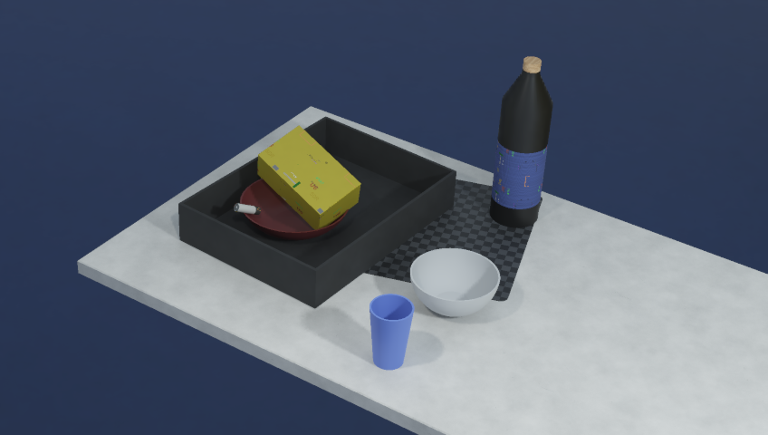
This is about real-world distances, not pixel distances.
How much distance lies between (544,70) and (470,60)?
27.7 centimetres

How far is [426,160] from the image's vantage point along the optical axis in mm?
2449

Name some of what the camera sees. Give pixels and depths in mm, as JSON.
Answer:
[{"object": "battery", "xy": [247, 208], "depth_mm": 2317}, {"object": "cup", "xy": [390, 329], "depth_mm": 2019}]

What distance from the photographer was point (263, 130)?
4510 mm

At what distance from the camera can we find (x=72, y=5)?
17.171 ft

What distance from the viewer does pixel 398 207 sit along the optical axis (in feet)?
8.021

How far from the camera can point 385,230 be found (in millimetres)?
2287

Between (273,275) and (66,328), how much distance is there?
1542 millimetres

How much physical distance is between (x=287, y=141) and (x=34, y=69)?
2.703 m

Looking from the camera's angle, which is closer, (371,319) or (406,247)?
(371,319)

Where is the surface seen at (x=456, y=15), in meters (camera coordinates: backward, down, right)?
(-5.331, -0.794, 0.284)

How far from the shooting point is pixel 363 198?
2.464 m

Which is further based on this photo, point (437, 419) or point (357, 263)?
point (357, 263)

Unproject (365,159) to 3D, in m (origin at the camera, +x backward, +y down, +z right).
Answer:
(-2.542, -0.108, -0.035)

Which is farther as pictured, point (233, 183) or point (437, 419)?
point (233, 183)

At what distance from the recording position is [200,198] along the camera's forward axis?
2.328 meters

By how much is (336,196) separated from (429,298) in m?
0.270

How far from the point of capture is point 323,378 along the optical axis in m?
2.057
